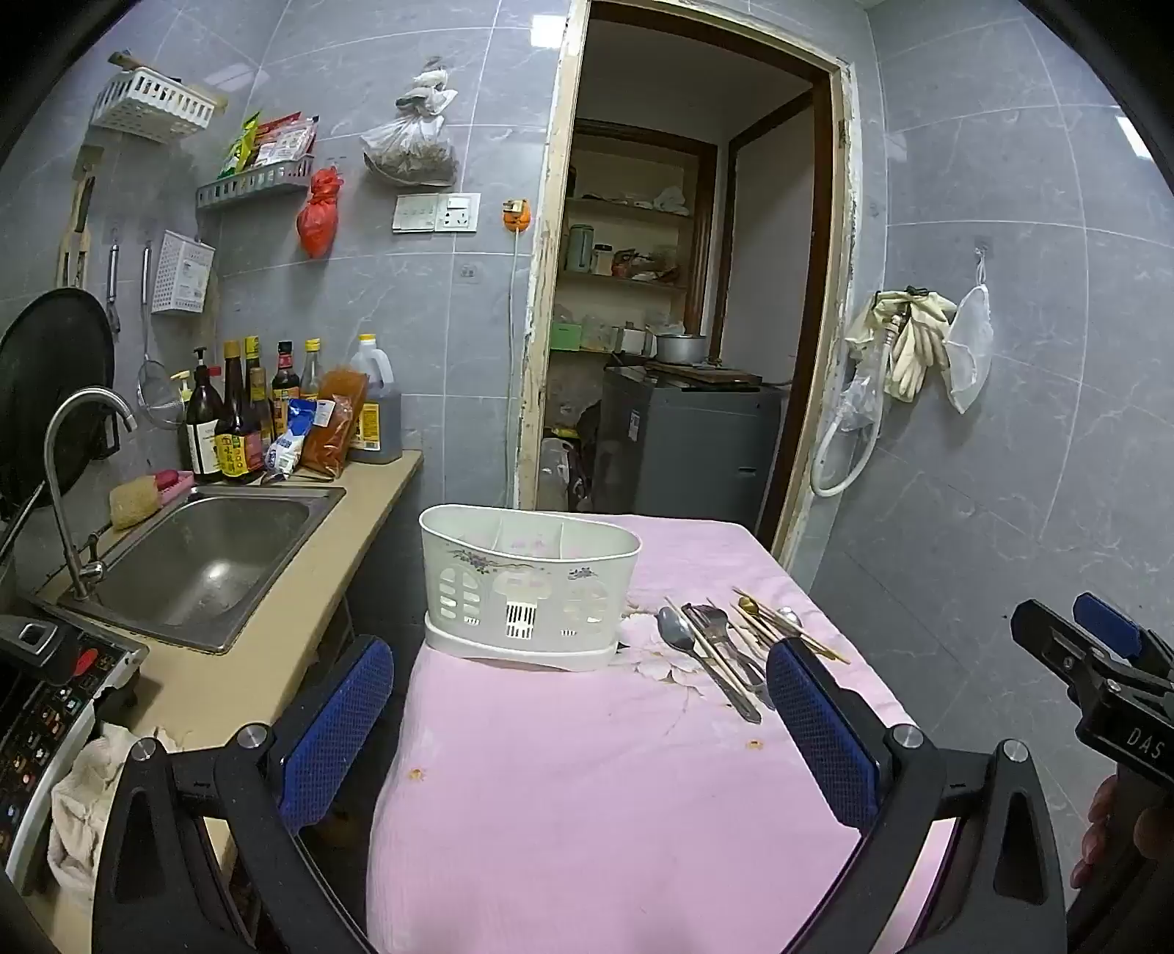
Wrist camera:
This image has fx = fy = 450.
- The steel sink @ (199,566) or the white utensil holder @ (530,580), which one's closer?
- It looks like the white utensil holder is nearer.
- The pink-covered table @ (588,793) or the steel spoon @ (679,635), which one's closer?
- It looks like the pink-covered table is nearer.
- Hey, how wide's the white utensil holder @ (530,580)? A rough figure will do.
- Roughly 18 centimeters.
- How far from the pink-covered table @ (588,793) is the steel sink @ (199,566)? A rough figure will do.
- I get 76 centimeters.
